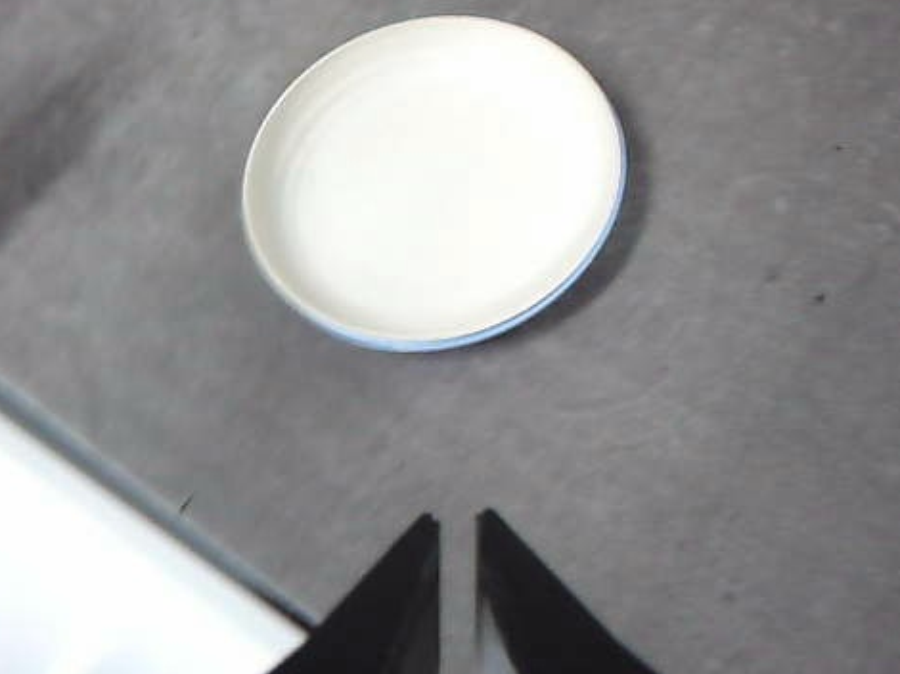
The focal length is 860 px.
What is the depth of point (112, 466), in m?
0.46
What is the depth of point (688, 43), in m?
0.49
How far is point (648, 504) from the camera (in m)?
0.39
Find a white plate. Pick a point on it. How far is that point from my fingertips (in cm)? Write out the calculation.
Where the fingertips would meet: at (460, 541), depth ~ 12.3 cm
White plate: at (435, 173), depth ~ 48.3 cm
Ahead = object depth - fingertip depth = 48.3 - 12.3 = 36.0 cm
Right of the fingertips ~ -1.1 cm
Down from the fingertips ~ -12.0 cm
Distance = sqrt(ahead**2 + right**2 + down**2) = sqrt(36.0**2 + (-1.1)**2 + (-12.0)**2) = 38.0 cm
